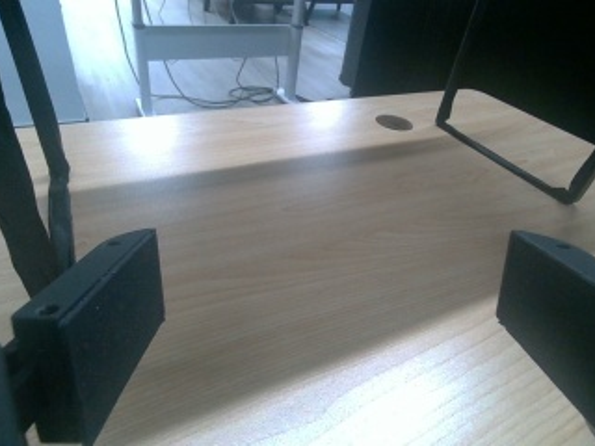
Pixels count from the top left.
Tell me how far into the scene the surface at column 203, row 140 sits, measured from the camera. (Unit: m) 0.374 meters.
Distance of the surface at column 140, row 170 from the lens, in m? 0.322 meters, roughly.
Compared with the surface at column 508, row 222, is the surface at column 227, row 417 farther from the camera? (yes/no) no
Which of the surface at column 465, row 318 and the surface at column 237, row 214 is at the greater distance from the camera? The surface at column 237, row 214 sits farther back.
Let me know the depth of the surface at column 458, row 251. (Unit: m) The camera is 0.284 meters from the surface at column 458, row 251.
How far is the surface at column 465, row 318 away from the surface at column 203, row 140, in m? Estimated: 0.267 meters.
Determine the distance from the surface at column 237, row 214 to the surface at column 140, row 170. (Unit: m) Just about 0.095 meters.
